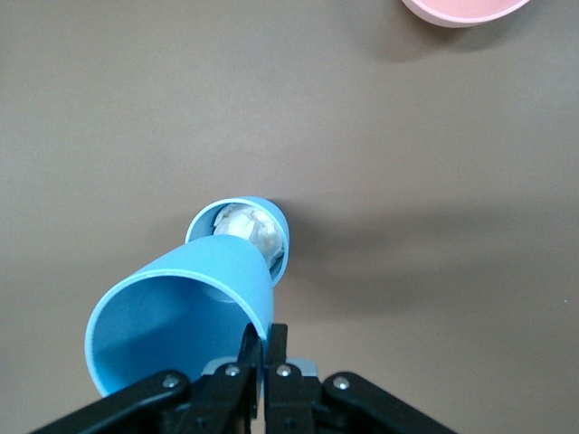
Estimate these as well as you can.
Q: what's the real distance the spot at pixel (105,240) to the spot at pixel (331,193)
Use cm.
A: 25.1 centimetres
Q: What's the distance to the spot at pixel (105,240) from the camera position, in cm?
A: 38.2 centimetres
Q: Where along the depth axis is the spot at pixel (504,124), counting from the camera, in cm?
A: 33.3 centimetres
